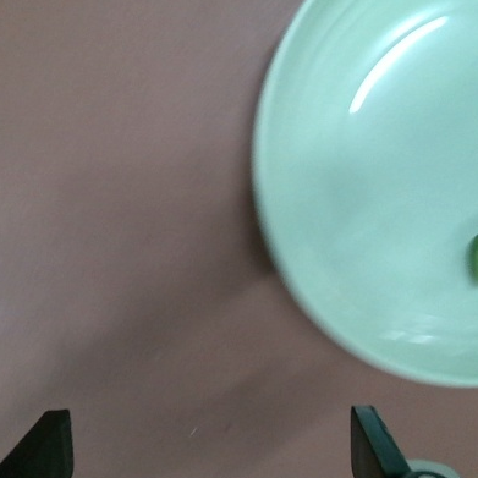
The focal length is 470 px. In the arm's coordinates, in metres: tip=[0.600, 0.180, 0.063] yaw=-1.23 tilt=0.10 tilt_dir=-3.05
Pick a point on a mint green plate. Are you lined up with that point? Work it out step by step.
Mint green plate: pixel (419, 61)
Going straight down, the gripper lands at: (221, 338)
Offset right in the image ~ 0.086 m
Offset up in the image ~ 0.124 m
Image right, in the arm's axes = (cos(yaw), sin(yaw)) = (cos(-1.23), sin(-1.23)) = (0.334, -0.942)
Image up, in the arm's axes = (-sin(yaw), cos(yaw)) = (0.942, 0.334)
Move = offset right * image right + offset up * image up = 0.086 * (0.334, -0.942) + 0.124 * (0.942, 0.334) = (0.146, -0.040) m
Goal = tip + move = (0.600, 0.180) + (0.146, -0.040) = (0.746, 0.140) m
Length of the move = sqrt(0.146**2 + (-0.040)**2) = 0.151 m
Lined up (within 0.02 m)? 0.151 >= 0.02, so no
